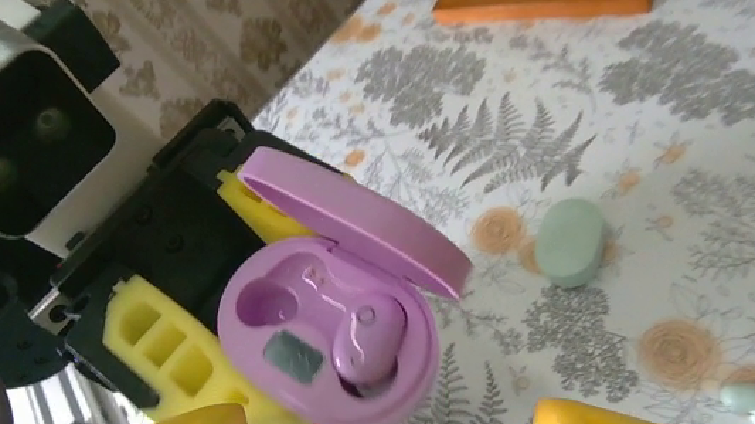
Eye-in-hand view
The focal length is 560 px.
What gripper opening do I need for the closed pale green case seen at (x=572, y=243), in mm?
42 mm
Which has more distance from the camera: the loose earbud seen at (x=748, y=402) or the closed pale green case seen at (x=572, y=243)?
the closed pale green case
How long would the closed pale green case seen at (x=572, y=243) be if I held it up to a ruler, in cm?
6 cm
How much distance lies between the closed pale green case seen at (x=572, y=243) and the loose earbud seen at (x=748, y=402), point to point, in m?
0.13 m
